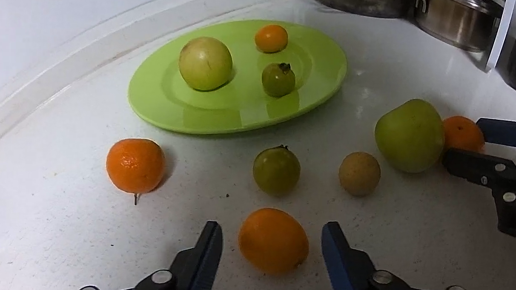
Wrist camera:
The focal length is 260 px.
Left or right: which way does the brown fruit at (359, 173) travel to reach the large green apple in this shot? Left
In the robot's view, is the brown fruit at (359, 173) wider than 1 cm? Yes
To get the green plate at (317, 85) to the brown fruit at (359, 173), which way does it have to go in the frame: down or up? Down
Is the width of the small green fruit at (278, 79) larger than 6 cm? No
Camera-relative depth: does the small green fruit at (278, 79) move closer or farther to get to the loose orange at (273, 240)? Closer
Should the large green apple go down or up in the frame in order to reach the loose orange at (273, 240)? Down
